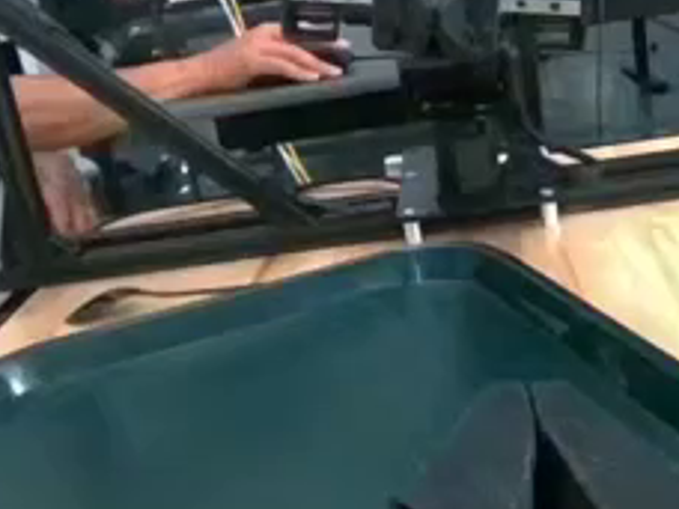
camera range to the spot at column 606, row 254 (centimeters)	65.4
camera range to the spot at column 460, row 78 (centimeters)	71.6
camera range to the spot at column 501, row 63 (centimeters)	70.5
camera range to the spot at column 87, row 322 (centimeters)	71.0
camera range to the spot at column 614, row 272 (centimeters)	61.7
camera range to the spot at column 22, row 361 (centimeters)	61.4
